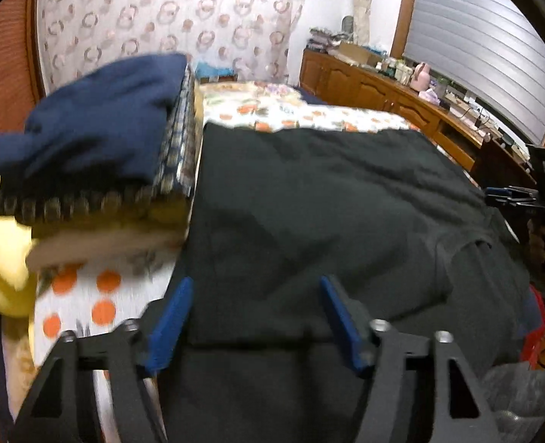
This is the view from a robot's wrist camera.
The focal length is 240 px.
Operator: what is distance of the spot at x=63, y=175 to the camera
Robot: ~10.4 centimetres
Operator: Between the spot at x=186, y=406 and the spot at x=395, y=71, how far is it?
Robot: ~211.8 centimetres
Operator: Could you tell me how far apart the spot at x=239, y=36 and the spot at x=141, y=328 really are?
Robot: ~220.8 centimetres
Operator: For the log: distance between the spot at x=63, y=175 and the spot at x=406, y=243?
Robot: ~28.6 centimetres
Operator: What's the range from the camera to the spot at x=239, y=36?
Robot: ~154.9 centimetres
Operator: Does the gap between the lens and the spot at x=186, y=406 exceed 20 centimetres?
Robot: no
Operator: Check: the spot at x=141, y=328 nearer than 5 centimetres to camera?
Robot: no
Operator: which of the spot at x=310, y=409 and the spot at x=406, y=243 does the camera see from farther away
Robot: the spot at x=406, y=243
